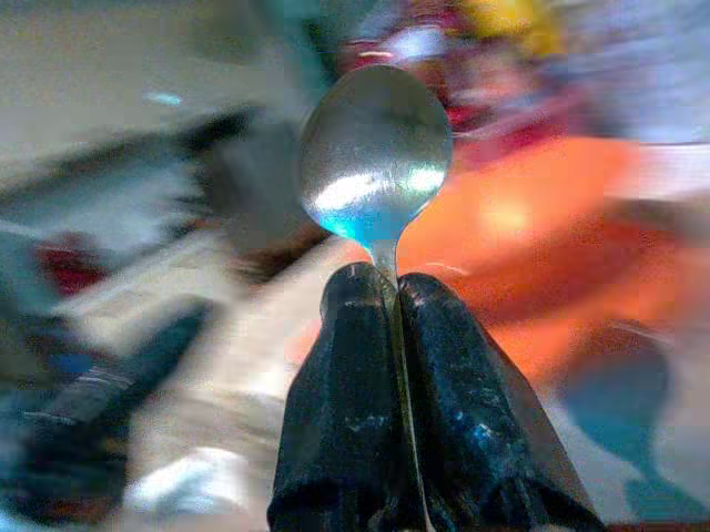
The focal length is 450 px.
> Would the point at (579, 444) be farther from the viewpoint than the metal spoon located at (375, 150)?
Yes.
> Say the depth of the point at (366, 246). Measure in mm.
Roughly 121 millimetres from the viewpoint.
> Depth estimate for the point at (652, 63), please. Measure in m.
Estimated at 0.35 metres.
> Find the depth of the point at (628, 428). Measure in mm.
Looks like 193 millimetres.
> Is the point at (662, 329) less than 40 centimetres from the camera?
Yes.
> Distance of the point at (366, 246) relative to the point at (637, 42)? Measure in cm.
Around 36 centimetres.
